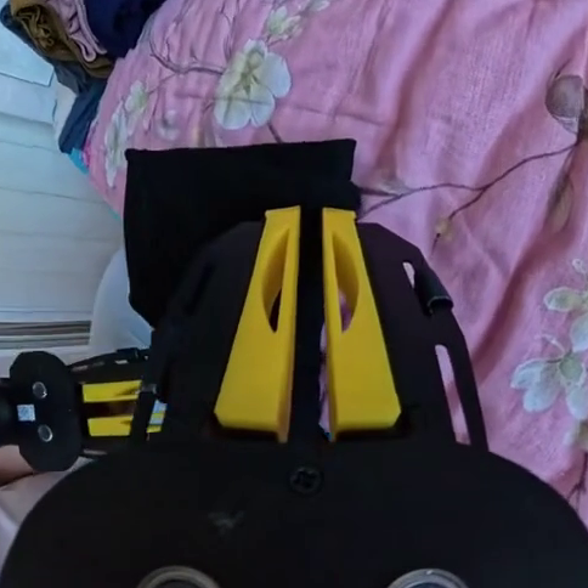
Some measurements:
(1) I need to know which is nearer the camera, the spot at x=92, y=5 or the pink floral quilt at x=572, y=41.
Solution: pink floral quilt at x=572, y=41
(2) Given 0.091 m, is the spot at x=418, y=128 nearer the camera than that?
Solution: Nope.
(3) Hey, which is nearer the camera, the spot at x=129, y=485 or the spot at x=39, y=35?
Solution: spot at x=129, y=485
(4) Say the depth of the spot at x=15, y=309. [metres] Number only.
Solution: 1.216
